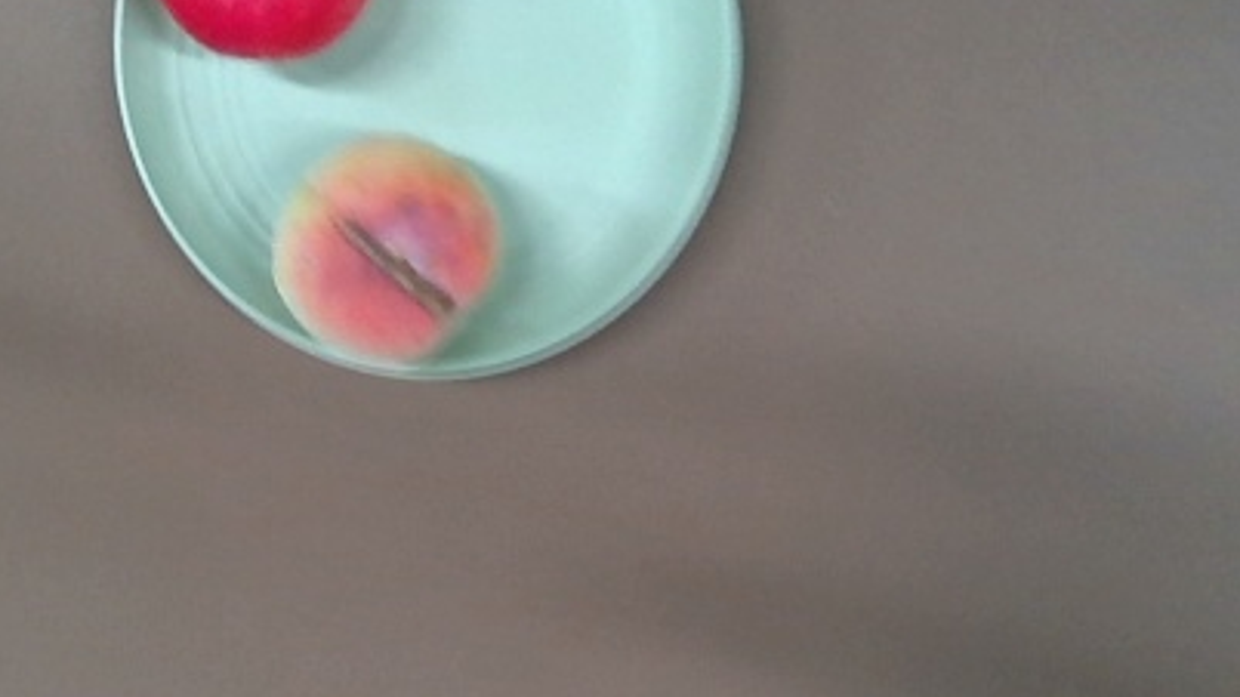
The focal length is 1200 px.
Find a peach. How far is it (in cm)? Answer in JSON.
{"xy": [390, 235], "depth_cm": 42.0}
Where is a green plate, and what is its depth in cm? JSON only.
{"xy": [547, 32], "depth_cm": 44.1}
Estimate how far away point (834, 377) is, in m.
0.46
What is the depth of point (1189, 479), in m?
0.45
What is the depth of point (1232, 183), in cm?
42.4
